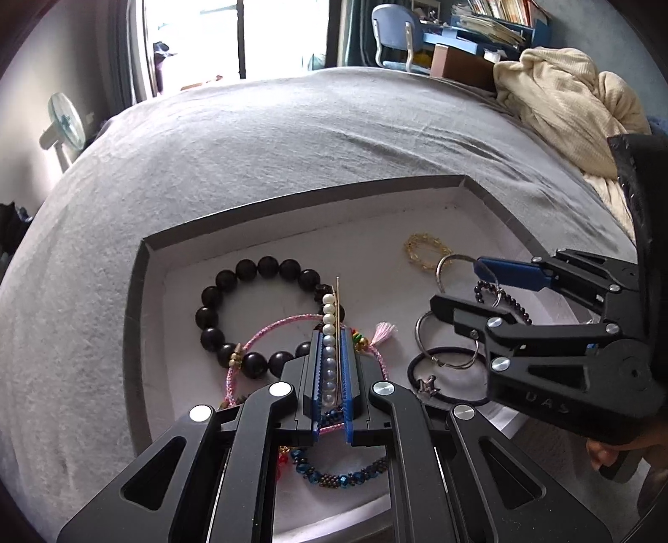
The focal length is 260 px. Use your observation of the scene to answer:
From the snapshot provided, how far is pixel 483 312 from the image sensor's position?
117 mm

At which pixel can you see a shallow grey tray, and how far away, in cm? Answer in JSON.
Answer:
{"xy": [138, 292], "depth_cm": 12.4}

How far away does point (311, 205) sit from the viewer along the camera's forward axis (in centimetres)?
18.6

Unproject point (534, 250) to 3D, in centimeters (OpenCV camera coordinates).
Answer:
(17.6, -1.9, 17.9)

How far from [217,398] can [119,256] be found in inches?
6.36

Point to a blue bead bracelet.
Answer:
(342, 478)

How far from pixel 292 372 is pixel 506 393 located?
3.34 inches

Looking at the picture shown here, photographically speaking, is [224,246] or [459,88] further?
[459,88]

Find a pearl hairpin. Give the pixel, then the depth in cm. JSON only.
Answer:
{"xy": [328, 329], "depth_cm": 12.0}

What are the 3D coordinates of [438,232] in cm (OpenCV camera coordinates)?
(9.2, -3.5, 21.5)

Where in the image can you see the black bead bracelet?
(232, 284)

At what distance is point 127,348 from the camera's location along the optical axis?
9.6 centimetres

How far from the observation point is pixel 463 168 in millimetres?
305

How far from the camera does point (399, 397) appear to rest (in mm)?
73

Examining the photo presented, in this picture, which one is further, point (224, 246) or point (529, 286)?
point (224, 246)

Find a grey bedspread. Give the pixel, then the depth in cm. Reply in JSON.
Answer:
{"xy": [290, 136], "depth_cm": 32.4}

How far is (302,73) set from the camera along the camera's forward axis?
2.105 feet

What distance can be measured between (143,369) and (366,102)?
22.52 inches

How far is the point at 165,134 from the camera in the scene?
0.34m

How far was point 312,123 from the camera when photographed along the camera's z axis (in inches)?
14.23

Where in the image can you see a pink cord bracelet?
[265,334]

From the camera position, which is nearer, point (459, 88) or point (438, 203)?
point (438, 203)

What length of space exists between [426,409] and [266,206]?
15.4 centimetres
